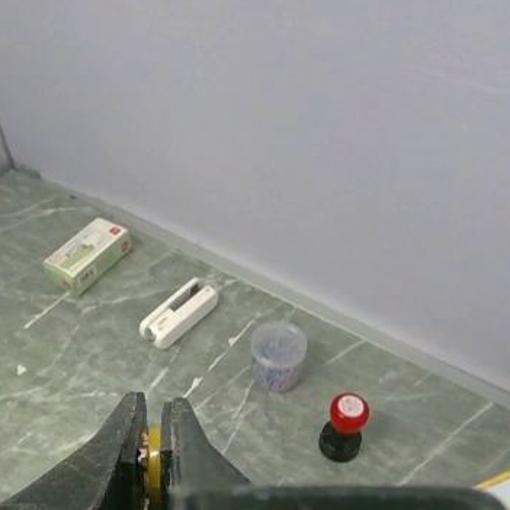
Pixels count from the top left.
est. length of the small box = 11 cm
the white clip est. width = 4 cm
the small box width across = 6 cm
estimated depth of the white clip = 69 cm
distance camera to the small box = 74 cm
